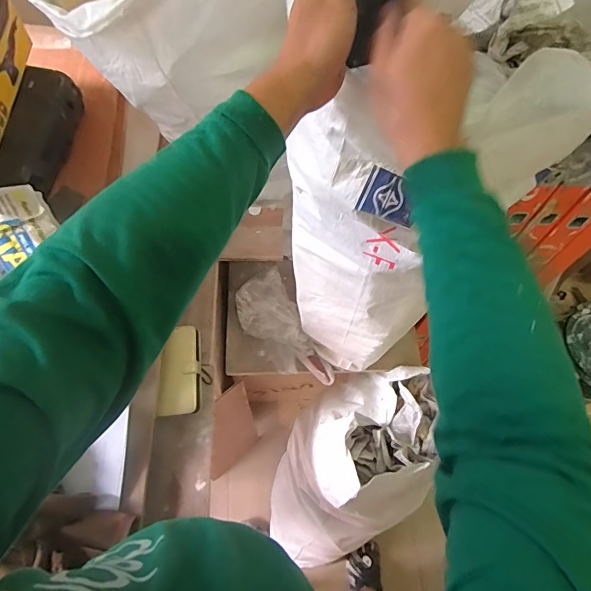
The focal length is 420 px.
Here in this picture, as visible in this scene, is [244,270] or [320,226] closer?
[320,226]

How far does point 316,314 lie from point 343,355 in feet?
0.531

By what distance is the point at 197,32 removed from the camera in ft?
1.844

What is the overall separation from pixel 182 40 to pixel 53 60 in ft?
1.979

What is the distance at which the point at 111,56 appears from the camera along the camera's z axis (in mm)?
587

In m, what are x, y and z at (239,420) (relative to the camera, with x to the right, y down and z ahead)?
(-0.168, 0.371, 1.246)

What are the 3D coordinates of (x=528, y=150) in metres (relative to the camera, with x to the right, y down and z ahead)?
(0.238, -0.148, 0.427)

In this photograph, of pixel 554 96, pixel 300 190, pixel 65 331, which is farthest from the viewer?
pixel 300 190

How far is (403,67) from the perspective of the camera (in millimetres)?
326

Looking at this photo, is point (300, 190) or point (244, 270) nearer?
point (300, 190)

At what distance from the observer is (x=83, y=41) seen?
553mm

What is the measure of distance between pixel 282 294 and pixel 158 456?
17.36 inches

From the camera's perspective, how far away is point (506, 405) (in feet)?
0.939

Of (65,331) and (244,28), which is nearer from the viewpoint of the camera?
(65,331)

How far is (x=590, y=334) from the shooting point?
56.06 inches

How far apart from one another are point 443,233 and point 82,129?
2.853 ft

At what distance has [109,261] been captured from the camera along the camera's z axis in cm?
28.6

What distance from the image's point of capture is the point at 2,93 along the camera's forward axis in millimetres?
760

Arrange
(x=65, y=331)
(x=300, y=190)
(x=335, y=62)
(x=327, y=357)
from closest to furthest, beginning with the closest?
(x=65, y=331) < (x=335, y=62) < (x=300, y=190) < (x=327, y=357)

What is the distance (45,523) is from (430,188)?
703mm

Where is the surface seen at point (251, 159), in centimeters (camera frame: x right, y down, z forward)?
(-3.6, -11.0, 33.7)

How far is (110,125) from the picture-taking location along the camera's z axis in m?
0.938

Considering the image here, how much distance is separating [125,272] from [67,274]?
36 millimetres
